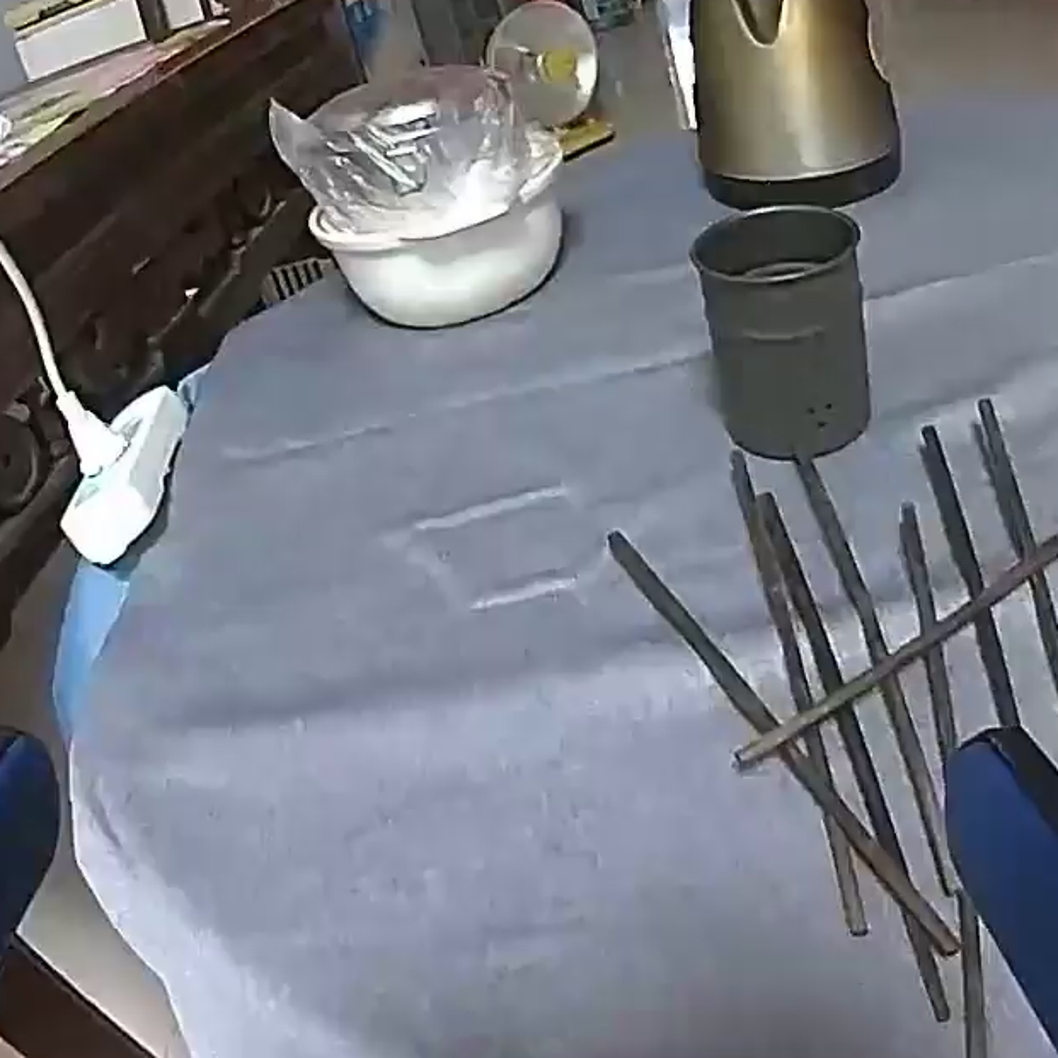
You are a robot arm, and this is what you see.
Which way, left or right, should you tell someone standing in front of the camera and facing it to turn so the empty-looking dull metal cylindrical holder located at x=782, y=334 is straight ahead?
Left
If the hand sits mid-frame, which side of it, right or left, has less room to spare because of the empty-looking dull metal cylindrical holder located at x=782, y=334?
Right
